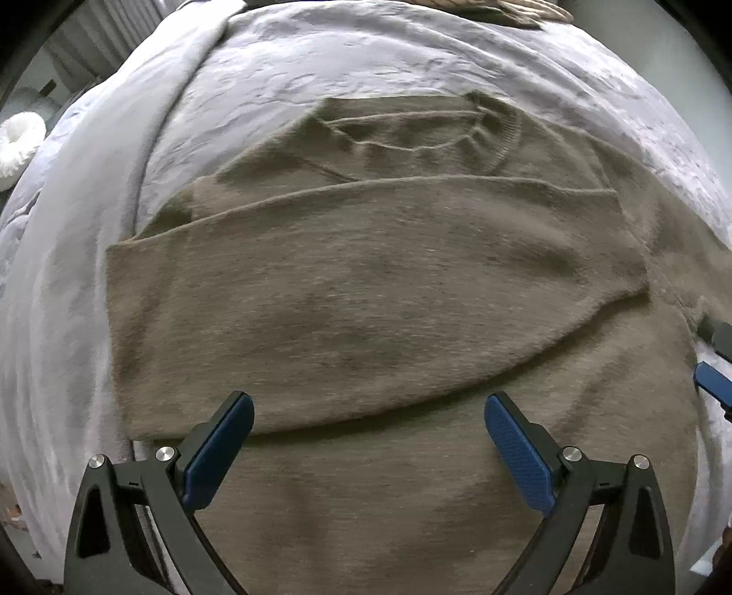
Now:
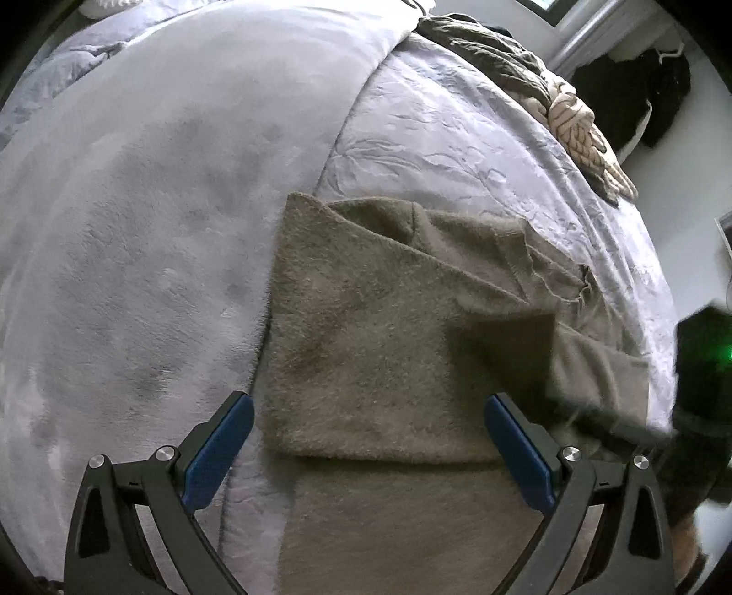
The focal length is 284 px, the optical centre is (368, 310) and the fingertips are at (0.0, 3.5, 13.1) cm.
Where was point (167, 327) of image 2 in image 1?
[79, 377]
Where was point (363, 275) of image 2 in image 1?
[153, 276]
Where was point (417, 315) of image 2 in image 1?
[194, 284]
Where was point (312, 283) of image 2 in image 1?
[120, 307]
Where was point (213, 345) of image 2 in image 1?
[98, 378]
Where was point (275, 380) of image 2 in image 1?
[113, 387]
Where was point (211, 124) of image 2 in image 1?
[70, 234]
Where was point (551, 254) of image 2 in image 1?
[393, 107]
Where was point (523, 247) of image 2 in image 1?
[321, 130]
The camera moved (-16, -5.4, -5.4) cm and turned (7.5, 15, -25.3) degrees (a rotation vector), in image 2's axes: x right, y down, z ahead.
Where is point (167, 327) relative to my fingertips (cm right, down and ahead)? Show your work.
Same point in image 1: (79, 377)
Lens distortion: too large to triangulate
Depth ≈ 11.6 cm
Right of the camera ≈ -10.1 cm
Down from the camera ≈ 0.8 cm
Offset = (right, down, depth) - fingertips = (-10.1, 0.8, 11.6) - (0.0, 3.5, 13.1) = (-10.1, -2.7, -1.5) cm
Would closing now pinch that exact spot? no
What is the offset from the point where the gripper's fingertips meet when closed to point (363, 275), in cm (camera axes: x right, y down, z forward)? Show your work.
Same point in image 1: (153, 276)
Lens distortion: too large to triangulate
Depth ≈ 17.3 cm
Right of the camera = (x - centre x) * depth / focal length = (363 - 368) * 17.3 / 284 = -0.3 cm
Down from the camera = (y - centre y) * depth / focal length = (275 - 310) * 17.3 / 284 = -2.1 cm
Offset = (right, down, depth) - fingertips = (-0.3, -2.1, 17.3) - (0.0, 3.5, 13.1) = (-0.3, -5.6, 4.2) cm
Would closing now pinch that exact spot? no
